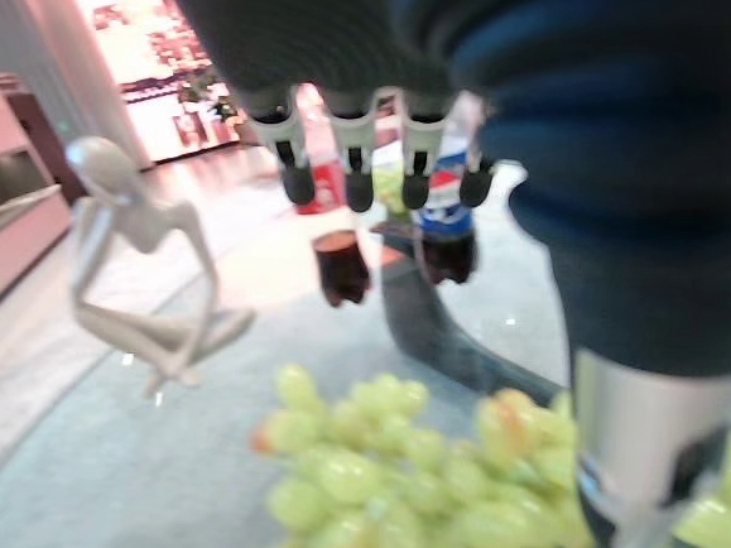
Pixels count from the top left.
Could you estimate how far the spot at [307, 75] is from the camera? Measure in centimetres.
8.4 cm.
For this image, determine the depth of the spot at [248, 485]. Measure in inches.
9.6 in.
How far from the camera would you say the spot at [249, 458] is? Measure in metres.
0.261 m.
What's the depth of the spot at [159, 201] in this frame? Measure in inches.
14.1 in.
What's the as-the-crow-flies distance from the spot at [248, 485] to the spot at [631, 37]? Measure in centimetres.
27.8 cm.
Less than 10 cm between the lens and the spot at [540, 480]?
No.
